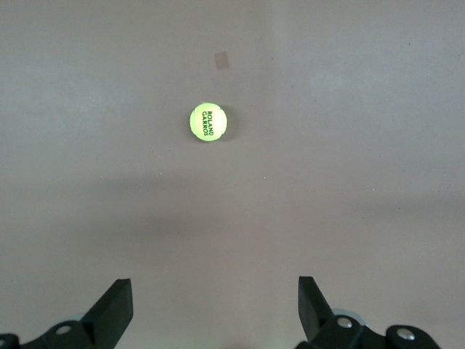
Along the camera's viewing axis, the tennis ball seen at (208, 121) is 49.6 centimeters out.
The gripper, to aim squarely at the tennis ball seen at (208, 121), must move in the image up.
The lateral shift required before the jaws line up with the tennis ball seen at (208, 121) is 3.6 centimeters to the left.
